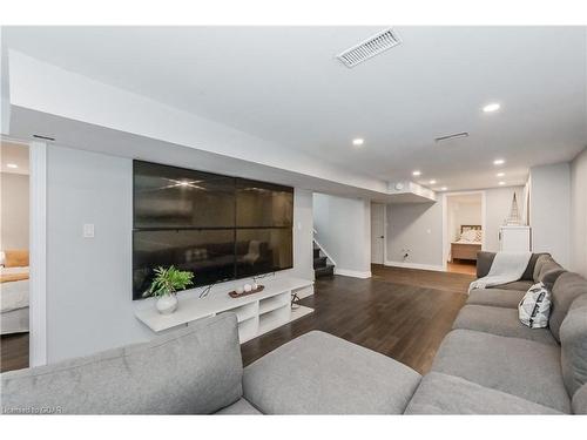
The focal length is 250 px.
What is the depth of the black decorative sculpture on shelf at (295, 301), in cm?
414.1
